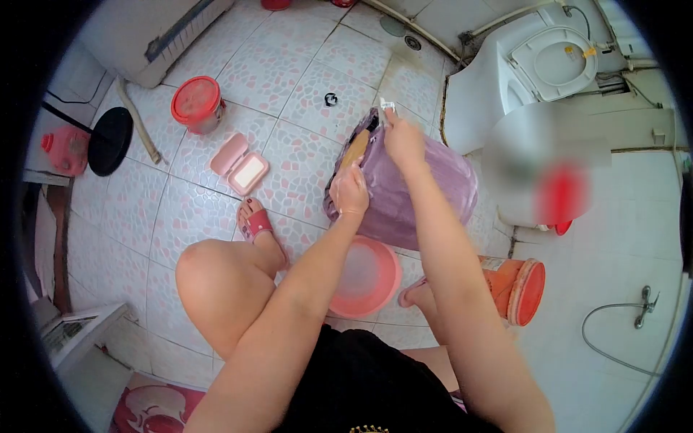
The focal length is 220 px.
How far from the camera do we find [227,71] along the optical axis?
1.750ft

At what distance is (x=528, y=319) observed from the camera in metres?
0.735

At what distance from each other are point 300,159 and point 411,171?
0.462 meters

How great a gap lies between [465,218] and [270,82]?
2.484 feet

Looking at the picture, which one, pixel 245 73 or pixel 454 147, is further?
pixel 454 147

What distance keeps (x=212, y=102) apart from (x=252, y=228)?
0.386 m

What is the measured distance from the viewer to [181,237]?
1.728 ft

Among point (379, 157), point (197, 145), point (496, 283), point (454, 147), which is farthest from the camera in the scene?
point (454, 147)

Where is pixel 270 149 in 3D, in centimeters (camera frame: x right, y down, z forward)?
(-27.7, -23.0, 64.0)

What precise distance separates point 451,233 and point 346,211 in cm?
22.4

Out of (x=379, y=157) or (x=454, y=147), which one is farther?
(x=454, y=147)

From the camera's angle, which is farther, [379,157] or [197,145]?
[197,145]

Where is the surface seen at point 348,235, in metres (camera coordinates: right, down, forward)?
(-0.018, 0.023, 0.408)

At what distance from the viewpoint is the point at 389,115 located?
406mm

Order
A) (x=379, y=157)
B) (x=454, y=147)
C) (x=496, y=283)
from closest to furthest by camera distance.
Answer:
(x=379, y=157)
(x=496, y=283)
(x=454, y=147)

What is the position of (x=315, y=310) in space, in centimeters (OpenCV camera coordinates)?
(-5.8, 11.9, 28.1)

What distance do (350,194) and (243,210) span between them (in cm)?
36.2

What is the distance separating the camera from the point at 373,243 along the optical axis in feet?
2.393

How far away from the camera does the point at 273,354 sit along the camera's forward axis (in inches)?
7.61

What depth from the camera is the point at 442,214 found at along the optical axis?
11.60 inches

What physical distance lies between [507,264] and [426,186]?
2.661ft

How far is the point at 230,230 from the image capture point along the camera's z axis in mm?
599

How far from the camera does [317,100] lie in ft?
2.252
